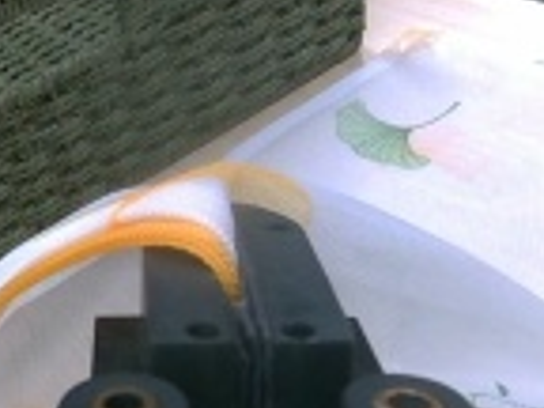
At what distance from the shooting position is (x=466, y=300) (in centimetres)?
30.5

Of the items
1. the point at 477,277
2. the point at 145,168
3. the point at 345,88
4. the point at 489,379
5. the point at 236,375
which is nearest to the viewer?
the point at 236,375

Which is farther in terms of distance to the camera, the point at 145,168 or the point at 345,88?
the point at 345,88

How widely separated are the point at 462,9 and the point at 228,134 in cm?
16.3

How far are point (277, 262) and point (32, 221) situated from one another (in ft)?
0.861

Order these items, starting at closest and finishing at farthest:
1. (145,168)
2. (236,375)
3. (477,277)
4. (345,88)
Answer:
(236,375) < (477,277) < (145,168) < (345,88)

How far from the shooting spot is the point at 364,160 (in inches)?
14.78

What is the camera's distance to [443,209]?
1.140 ft

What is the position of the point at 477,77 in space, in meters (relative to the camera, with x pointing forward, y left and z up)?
(0.420, -0.097, 0.061)

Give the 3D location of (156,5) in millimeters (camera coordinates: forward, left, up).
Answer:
(344, 49, 83)

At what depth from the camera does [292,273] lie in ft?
0.307

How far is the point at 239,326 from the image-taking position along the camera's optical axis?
0.276ft

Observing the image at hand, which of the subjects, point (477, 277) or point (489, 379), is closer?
point (489, 379)

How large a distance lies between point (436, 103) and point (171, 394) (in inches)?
13.80

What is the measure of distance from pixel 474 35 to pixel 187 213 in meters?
0.366

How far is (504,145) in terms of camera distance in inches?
14.82

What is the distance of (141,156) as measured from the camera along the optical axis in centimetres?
36.8

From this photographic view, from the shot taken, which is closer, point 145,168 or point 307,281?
point 307,281

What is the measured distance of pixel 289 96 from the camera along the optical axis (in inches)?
16.63

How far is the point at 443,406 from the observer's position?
74mm

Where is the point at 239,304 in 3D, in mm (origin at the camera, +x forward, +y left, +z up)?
(90, 4, -11)

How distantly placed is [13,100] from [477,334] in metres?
0.191

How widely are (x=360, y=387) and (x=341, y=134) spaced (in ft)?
1.053
